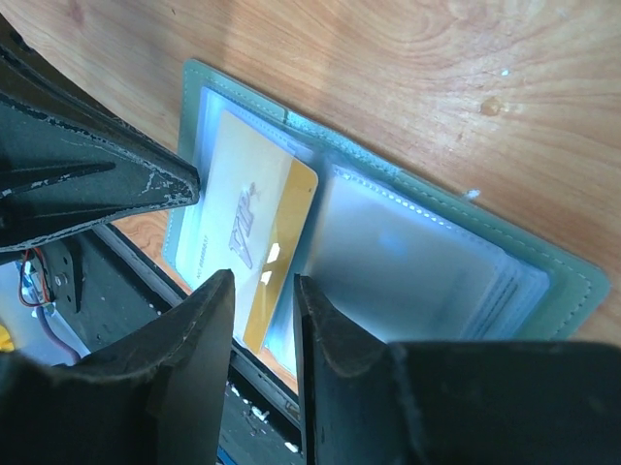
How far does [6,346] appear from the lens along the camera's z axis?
0.545m

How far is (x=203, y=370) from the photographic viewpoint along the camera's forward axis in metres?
0.092

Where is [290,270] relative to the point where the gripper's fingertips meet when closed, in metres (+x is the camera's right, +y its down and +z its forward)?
(0.010, -0.003, 0.006)

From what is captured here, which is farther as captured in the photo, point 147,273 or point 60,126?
point 147,273

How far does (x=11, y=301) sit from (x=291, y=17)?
0.528 meters

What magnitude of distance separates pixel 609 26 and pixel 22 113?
0.161 m

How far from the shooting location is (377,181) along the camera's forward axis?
0.129 metres

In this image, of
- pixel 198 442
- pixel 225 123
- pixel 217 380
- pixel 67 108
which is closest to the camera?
pixel 198 442

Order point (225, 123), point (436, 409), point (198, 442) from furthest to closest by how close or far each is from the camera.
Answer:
point (225, 123) → point (198, 442) → point (436, 409)

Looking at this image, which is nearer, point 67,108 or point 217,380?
point 217,380

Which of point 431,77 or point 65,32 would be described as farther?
point 65,32

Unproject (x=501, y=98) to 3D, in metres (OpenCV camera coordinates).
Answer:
(0.046, -0.033, 0.105)

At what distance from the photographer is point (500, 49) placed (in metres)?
0.102

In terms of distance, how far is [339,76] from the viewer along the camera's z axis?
0.423ft

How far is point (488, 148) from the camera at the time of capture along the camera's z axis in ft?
0.363

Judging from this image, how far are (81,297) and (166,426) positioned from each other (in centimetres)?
30.7

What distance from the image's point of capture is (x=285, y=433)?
0.698 ft

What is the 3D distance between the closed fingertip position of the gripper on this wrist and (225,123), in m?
0.062

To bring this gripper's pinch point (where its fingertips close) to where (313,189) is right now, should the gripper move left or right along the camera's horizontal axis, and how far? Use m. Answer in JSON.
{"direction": "right", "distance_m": 0.018}

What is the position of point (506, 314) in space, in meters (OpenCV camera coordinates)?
(0.052, 0.022, 0.115)

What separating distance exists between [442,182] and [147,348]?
0.089 meters

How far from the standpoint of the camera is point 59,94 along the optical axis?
0.138 m

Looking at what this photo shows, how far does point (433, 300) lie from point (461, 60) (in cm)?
6.6

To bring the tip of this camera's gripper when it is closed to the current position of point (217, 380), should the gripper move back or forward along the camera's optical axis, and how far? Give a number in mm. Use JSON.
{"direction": "back", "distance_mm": 36}

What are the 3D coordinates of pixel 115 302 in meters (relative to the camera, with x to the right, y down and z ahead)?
(-0.139, 0.050, 0.288)

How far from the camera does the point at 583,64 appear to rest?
0.094 metres

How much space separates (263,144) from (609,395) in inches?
5.11
